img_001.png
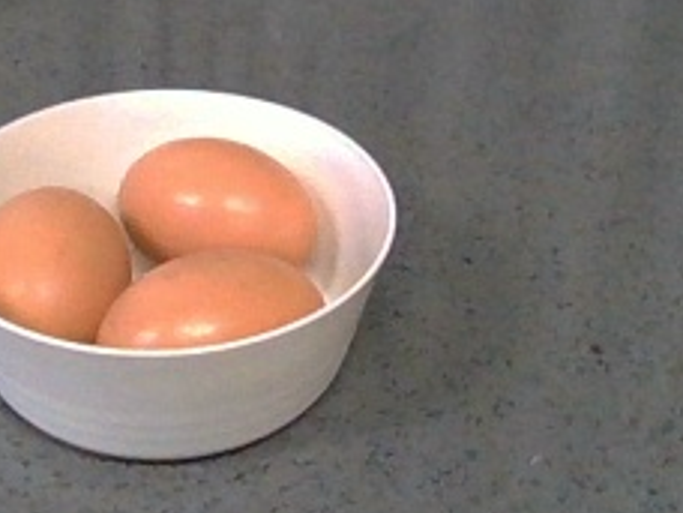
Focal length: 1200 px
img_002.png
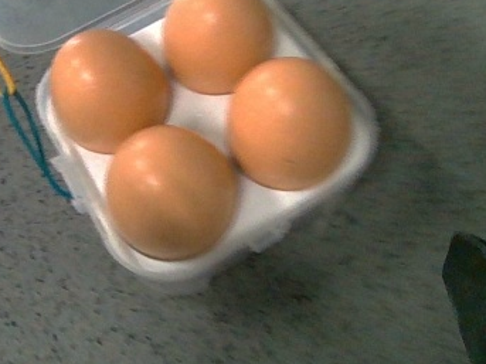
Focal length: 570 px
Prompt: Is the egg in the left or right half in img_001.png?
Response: left

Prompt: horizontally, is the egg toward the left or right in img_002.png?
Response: left

